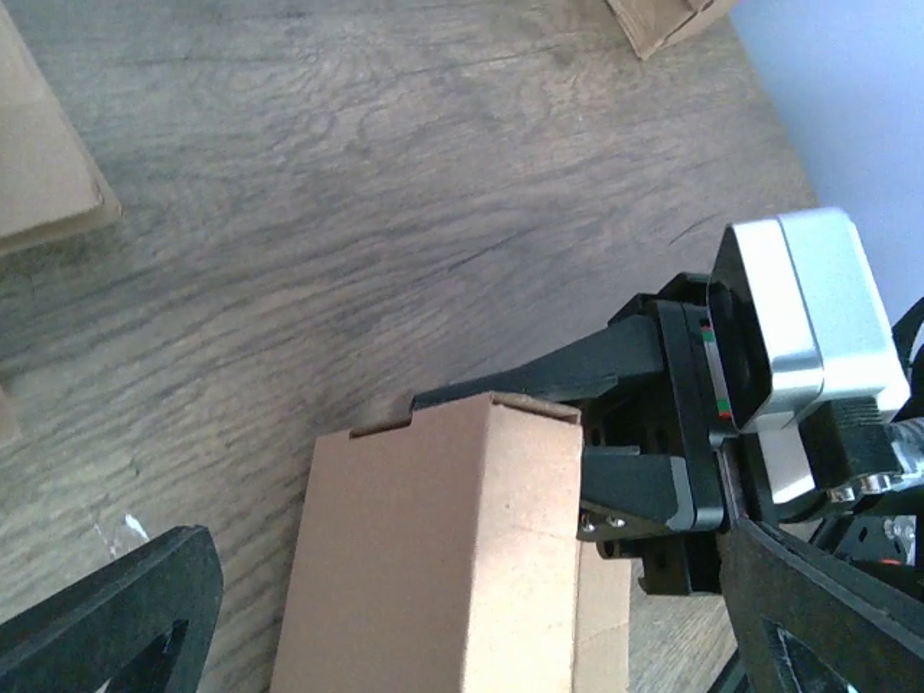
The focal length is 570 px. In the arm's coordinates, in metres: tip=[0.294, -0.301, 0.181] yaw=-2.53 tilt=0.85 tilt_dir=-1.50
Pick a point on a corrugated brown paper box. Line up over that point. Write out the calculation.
Corrugated brown paper box: pixel (55, 195)
Going straight down, the gripper lands at: (265, 528)
Gap right in the image ≈ -0.090 m
Gap up in the image ≈ 0.118 m
Image right, in the arm's axes = (cos(yaw), sin(yaw)) = (cos(-2.53), sin(-2.53)) = (-0.819, -0.574)
Image up, in the arm's axes = (-sin(yaw), cos(yaw)) = (0.574, -0.819)
Move = gap right * image right + gap up * image up = -0.090 * (-0.819, -0.574) + 0.118 * (0.574, -0.819) = (0.141, -0.045) m
Goal = tip + move = (0.294, -0.301) + (0.141, -0.045) = (0.435, -0.346) m
Length of the move = sqrt(0.141^2 + (-0.045)^2) = 0.148 m
Lined up to begin with (within 0.02 m)? 0.148 >= 0.02, so no
